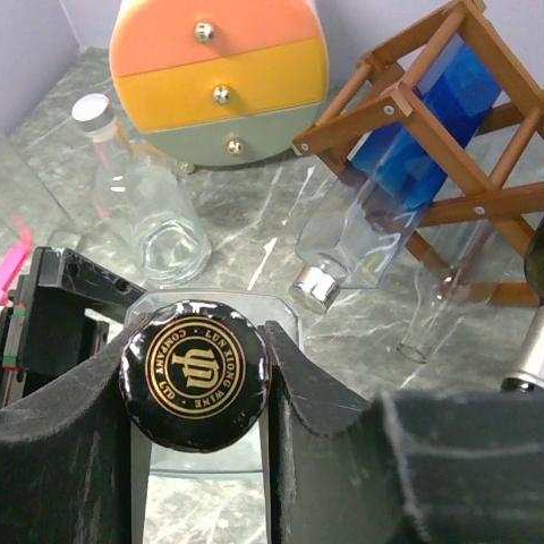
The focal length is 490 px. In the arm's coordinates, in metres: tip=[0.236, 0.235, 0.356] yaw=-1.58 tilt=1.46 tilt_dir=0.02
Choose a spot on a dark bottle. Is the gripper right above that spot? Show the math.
Dark bottle: pixel (195, 371)
Spot straight below the gripper: (312, 502)
Error right in the picture ≈ 0.007 m, after correcting for the viewing angle (in raw pixels, the point is left of the landing spot)
Error up in the picture ≈ -0.027 m, after correcting for the viewing angle (in raw pixels, the point is above the landing spot)
Picture right, in the arm's axes = (cos(yaw), sin(yaw)) = (cos(-1.58), sin(-1.58)) = (-0.009, -1.000)
Picture up, in the arm's axes = (-sin(yaw), cos(yaw)) = (1.000, -0.009)
Move = error right × picture right + error up × picture up = 0.007 × (-0.009, -1.000) + (-0.027) × (1.000, -0.009) = (-0.027, -0.007) m
Goal = tip + move = (0.236, 0.235) + (-0.027, -0.007) = (0.209, 0.228) m
Length of the move = √((-0.027)² + (-0.007)²) = 0.028 m
Lined up (within 0.02 m)? 0.028 ≥ 0.02, so no
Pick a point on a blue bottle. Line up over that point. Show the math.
Blue bottle: pixel (363, 223)
Spot straight below the gripper: (312, 502)
Error right in the picture ≈ 0.067 m
Error up in the picture ≈ 0.166 m
Picture right, in the arm's axes = (cos(yaw), sin(yaw)) = (cos(-1.58), sin(-1.58)) = (-0.009, -1.000)
Picture up, in the arm's axes = (-sin(yaw), cos(yaw)) = (1.000, -0.009)
Move = error right × picture right + error up × picture up = 0.067 × (-0.009, -1.000) + 0.166 × (1.000, -0.009) = (0.165, -0.068) m
Goal = tip + move = (0.236, 0.235) + (0.165, -0.068) = (0.401, 0.167) m
Length of the move = √(0.165² + (-0.068)²) = 0.178 m
Lined up before the move (within 0.02 m)? 0.178 ≥ 0.02, so no
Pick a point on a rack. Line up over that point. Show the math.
Rack: pixel (389, 104)
Spot straight below the gripper: (312, 502)
Error right in the picture ≈ 0.094 m
Error up in the picture ≈ 0.220 m
Picture right, in the arm's axes = (cos(yaw), sin(yaw)) = (cos(-1.58), sin(-1.58)) = (-0.009, -1.000)
Picture up, in the arm's axes = (-sin(yaw), cos(yaw)) = (1.000, -0.009)
Move = error right × picture right + error up × picture up = 0.094 × (-0.009, -1.000) + 0.220 × (1.000, -0.009) = (0.219, -0.096) m
Goal = tip + move = (0.236, 0.235) + (0.219, -0.096) = (0.455, 0.139) m
Length of the move = √(0.219² + (-0.096)²) = 0.239 m
Lined up before the move (within 0.02 m)? 0.239 ≥ 0.02, so no
